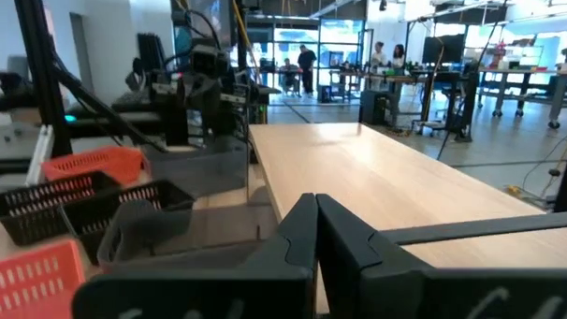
Operator: How much farther forward along the gripper's axis is the orange basket at x=36, y=277 than the fingertips in centimetres?
Robot: I'd say 15.5 cm.
Operator: left or right of the jaws: the orange basket at x=36, y=277
Robot: Left.
Operator: Would the jaws have to travel up or down in the wrist-cam image to be aimed directly at the orange basket at x=36, y=277?
Robot: Down in the wrist-cam view.
